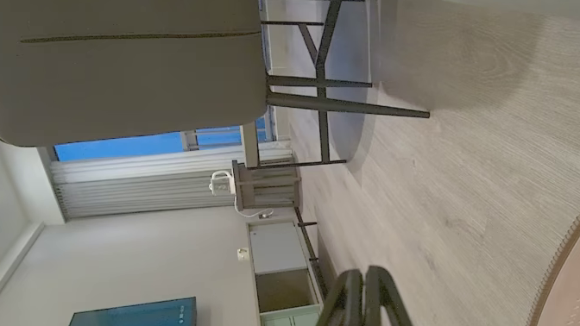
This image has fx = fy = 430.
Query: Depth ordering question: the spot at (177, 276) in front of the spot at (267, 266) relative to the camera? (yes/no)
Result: no
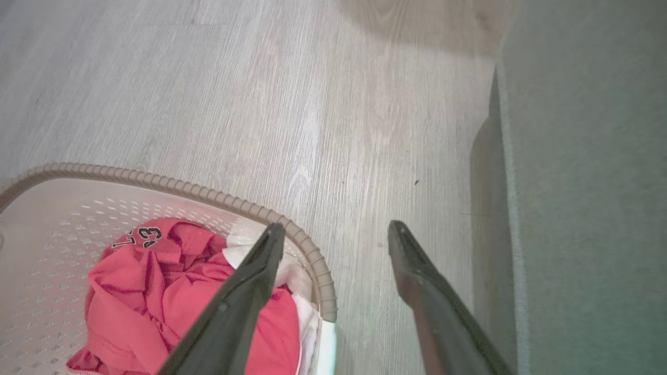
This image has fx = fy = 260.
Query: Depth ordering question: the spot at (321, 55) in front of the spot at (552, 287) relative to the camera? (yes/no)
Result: no
